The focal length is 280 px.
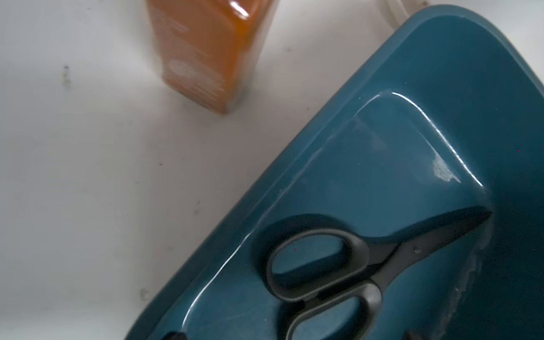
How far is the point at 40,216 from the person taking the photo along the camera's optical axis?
0.141m

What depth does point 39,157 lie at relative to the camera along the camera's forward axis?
145 mm

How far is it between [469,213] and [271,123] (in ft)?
0.500

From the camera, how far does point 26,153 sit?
0.472 ft

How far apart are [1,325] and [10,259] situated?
0.027 m

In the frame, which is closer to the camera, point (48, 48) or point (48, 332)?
point (48, 332)

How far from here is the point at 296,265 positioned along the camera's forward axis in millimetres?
160

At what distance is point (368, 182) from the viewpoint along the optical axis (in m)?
0.176

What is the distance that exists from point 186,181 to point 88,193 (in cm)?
4.5

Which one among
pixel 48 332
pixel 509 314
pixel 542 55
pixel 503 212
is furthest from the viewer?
pixel 542 55

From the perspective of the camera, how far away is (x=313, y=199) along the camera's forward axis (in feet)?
0.552

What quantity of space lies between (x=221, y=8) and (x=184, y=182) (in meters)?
0.090

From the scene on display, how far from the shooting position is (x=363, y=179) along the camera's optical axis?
17.6 cm

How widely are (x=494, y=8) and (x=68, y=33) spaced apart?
0.240 metres

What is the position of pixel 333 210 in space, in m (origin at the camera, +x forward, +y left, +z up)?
(0.170, -0.039, -0.024)

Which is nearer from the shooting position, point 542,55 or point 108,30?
point 108,30

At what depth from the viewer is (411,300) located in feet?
0.567

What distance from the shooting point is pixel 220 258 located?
15.2cm

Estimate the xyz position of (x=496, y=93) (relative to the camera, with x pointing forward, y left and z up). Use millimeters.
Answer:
(155, -132, 42)

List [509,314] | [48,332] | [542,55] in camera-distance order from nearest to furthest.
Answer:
[48,332]
[509,314]
[542,55]

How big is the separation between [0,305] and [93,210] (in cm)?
5.1

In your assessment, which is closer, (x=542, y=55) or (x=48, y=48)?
(x=48, y=48)

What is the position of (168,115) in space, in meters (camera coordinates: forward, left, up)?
(0.162, 0.056, 0.028)
